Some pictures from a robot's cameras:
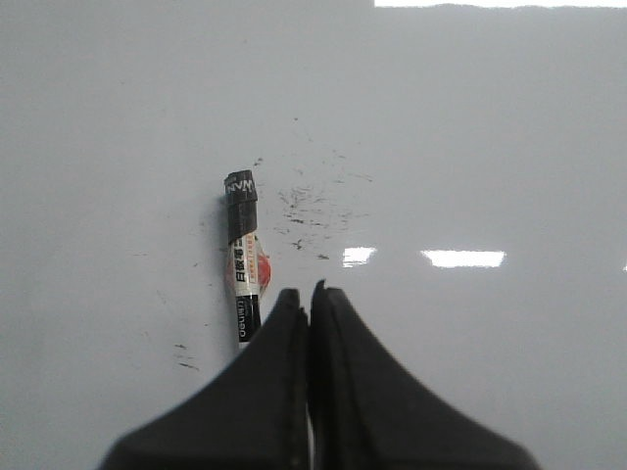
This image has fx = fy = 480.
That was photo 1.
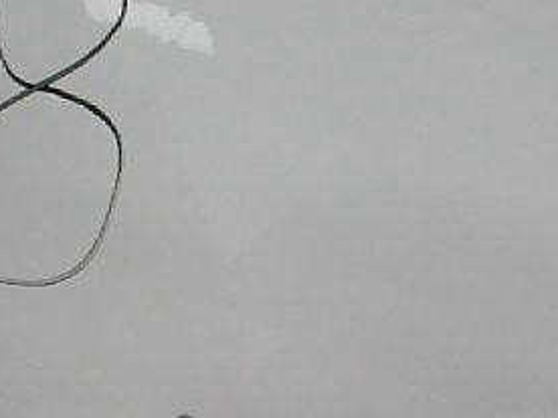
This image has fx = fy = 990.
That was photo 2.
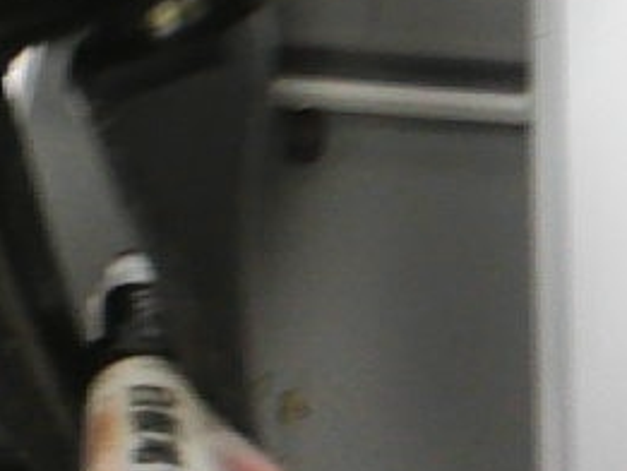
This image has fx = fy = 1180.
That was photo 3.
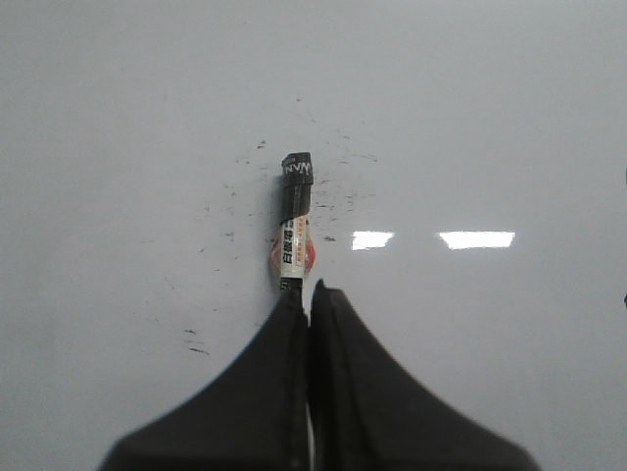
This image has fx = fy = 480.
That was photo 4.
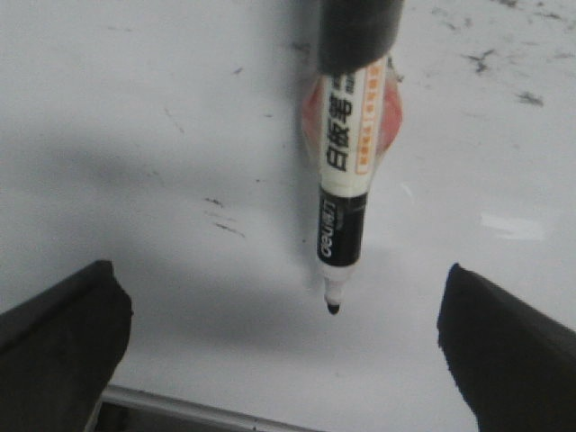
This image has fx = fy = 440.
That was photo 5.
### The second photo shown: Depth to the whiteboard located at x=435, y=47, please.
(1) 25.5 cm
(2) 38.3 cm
(2)

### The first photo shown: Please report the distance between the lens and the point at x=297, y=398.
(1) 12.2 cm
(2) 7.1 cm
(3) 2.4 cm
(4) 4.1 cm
(2)

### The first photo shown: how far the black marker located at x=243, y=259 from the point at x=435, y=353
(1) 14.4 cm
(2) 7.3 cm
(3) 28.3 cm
(1)

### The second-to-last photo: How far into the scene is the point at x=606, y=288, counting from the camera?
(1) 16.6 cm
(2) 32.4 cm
(2)

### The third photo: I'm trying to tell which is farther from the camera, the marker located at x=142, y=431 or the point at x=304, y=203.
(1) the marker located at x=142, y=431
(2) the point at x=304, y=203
(2)

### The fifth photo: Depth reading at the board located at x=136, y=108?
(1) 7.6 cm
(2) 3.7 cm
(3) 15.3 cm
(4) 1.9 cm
(3)

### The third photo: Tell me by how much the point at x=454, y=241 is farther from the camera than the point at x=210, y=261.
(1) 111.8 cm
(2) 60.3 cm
(1)

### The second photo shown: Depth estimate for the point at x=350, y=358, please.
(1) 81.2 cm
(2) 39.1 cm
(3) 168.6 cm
(2)

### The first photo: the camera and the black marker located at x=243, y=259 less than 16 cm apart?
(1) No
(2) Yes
(1)

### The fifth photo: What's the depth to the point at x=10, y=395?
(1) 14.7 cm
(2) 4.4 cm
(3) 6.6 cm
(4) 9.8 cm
(3)

